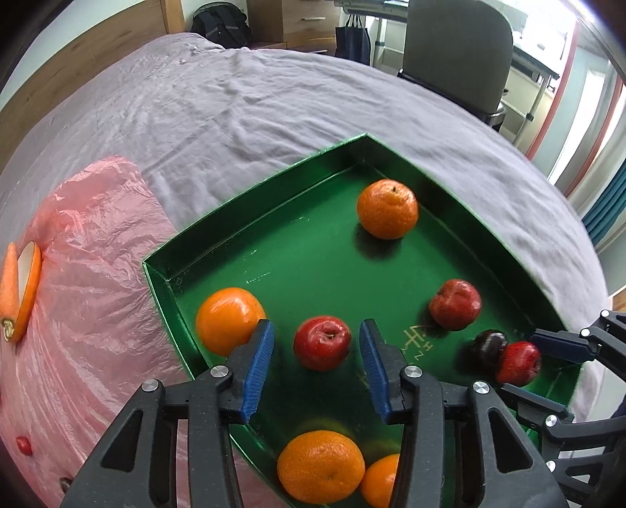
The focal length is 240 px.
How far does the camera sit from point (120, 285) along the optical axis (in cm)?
15.3

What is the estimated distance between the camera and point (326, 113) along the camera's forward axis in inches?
10.36

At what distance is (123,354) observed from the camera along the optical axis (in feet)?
0.42

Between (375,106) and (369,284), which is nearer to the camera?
(369,284)

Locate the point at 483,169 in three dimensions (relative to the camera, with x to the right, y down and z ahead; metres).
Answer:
(0.197, -0.110, 0.212)

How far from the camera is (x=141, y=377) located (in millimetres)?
121

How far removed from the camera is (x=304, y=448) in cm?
9.0

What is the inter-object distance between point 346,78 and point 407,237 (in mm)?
333

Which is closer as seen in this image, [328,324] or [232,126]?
[328,324]

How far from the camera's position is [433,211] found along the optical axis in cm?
18.5

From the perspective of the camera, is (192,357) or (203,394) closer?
(203,394)

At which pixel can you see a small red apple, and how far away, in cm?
(323,343), 11.7 cm

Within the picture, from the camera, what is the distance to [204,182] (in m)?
0.21

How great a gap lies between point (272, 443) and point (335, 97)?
39.2 centimetres

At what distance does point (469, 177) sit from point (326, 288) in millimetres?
195

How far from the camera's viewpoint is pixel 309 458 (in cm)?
8.4

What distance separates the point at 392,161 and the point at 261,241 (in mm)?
133

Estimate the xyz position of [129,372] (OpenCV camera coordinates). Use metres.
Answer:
(-0.133, 0.078, 0.121)
